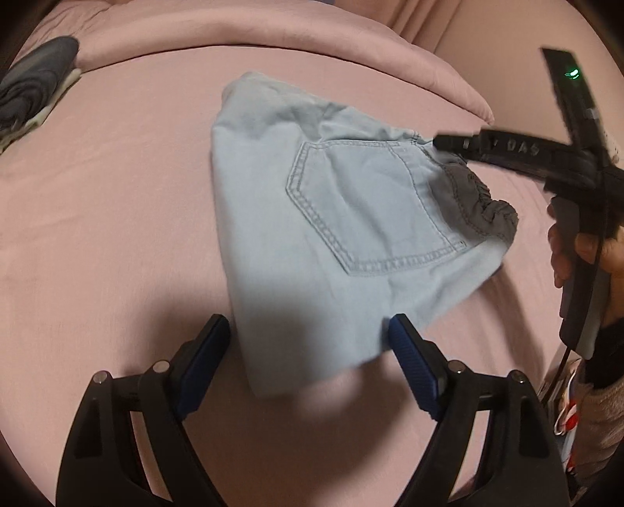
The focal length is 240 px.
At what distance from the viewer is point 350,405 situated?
0.383ft

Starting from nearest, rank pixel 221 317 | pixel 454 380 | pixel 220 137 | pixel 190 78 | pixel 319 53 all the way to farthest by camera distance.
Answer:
pixel 454 380, pixel 221 317, pixel 220 137, pixel 190 78, pixel 319 53

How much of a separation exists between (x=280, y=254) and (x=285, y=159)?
71 millimetres

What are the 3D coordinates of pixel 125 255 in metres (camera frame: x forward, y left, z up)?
(0.111, 0.113, 0.000)

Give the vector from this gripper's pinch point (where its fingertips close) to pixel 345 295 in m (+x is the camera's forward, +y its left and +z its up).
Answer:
(0.002, -0.017, 0.013)

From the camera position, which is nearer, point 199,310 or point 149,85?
point 199,310

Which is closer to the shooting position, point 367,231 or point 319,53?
point 367,231

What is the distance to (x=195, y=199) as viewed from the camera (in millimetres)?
144

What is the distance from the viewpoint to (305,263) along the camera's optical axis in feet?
0.430

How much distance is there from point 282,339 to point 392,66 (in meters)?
0.563

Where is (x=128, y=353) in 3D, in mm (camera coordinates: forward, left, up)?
(89, 96, -50)

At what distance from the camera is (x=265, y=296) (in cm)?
11.9

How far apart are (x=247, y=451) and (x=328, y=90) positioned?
0.365m

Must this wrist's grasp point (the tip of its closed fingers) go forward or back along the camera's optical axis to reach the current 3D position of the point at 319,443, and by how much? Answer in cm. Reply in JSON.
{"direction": "back", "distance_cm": 3.0}

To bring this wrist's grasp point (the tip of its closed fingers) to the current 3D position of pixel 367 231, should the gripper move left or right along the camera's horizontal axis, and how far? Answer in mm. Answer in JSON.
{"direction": "right", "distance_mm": 35}

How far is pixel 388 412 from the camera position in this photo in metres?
0.120

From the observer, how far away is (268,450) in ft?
0.299

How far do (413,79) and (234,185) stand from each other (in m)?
0.548

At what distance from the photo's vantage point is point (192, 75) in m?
0.209

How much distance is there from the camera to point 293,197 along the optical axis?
147mm

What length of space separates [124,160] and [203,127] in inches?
3.00

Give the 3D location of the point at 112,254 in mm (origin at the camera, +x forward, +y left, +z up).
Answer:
(108, 123, 1)

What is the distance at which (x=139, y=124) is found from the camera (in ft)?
0.510

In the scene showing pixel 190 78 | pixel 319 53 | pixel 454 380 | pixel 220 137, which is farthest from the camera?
pixel 319 53

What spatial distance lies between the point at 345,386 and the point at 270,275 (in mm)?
76

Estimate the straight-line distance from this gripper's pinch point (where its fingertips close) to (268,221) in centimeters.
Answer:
6.1

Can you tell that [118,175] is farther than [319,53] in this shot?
No
